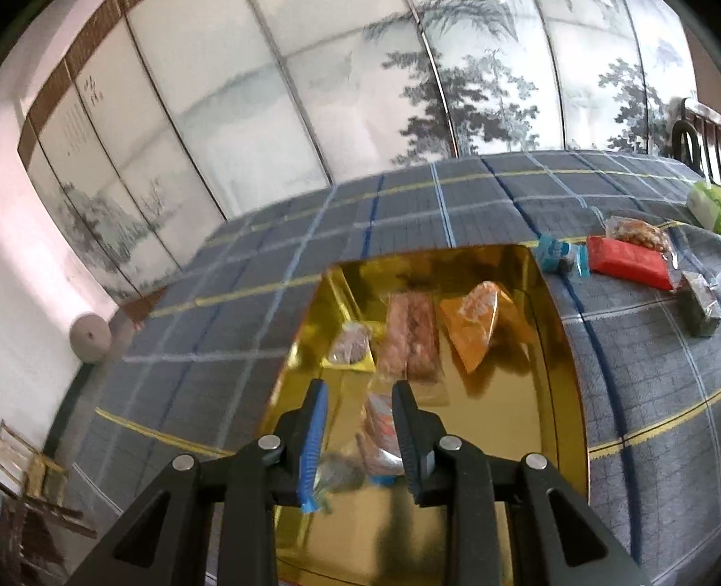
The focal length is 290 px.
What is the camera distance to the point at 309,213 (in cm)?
51.3

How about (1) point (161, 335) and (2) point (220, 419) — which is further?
(1) point (161, 335)

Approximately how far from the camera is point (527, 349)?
0.184 metres

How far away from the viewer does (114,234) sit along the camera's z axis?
3.973ft

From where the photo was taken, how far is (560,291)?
8.29 inches

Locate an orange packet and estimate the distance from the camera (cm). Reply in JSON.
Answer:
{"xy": [478, 315], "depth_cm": 18.0}

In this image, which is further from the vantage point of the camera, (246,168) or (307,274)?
(246,168)

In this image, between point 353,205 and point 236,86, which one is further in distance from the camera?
point 236,86

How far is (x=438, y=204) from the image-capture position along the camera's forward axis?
389 mm

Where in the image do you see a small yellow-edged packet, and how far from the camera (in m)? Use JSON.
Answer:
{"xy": [351, 346], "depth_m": 0.212}

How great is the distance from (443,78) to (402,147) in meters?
0.304

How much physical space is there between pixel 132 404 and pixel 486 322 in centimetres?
42.3

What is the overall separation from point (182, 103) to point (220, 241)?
0.780 meters

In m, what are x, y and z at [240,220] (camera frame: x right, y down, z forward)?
(-0.289, -0.178, 0.643)

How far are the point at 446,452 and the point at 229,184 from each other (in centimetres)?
124.5

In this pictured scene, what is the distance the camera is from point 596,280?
0.203 meters

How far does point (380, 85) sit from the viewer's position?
78.0 cm

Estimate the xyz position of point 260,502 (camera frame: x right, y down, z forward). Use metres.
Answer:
(-0.023, 0.047, 0.050)

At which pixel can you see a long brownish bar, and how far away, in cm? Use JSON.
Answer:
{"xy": [412, 334], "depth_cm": 20.8}

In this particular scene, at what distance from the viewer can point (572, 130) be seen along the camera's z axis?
773 millimetres

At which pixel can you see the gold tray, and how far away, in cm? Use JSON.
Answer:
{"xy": [557, 362], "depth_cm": 14.5}

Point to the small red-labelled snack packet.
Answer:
(379, 433)
